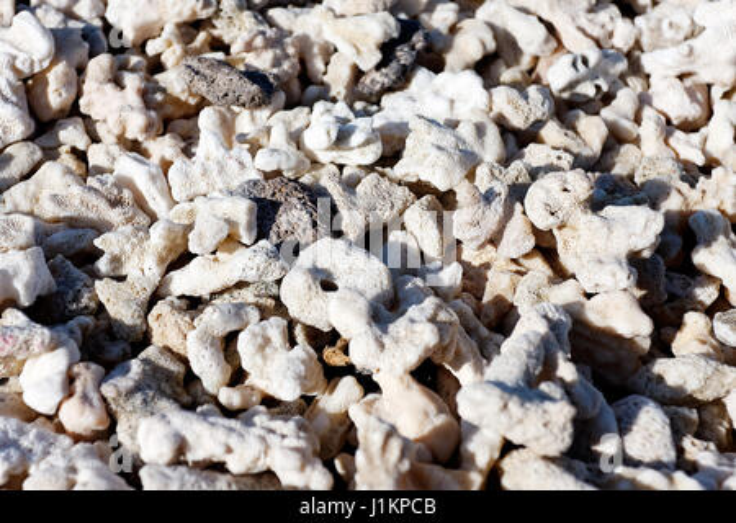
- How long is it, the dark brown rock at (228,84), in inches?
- 1.2 inches
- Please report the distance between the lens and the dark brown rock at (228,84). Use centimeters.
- 38.7 centimeters
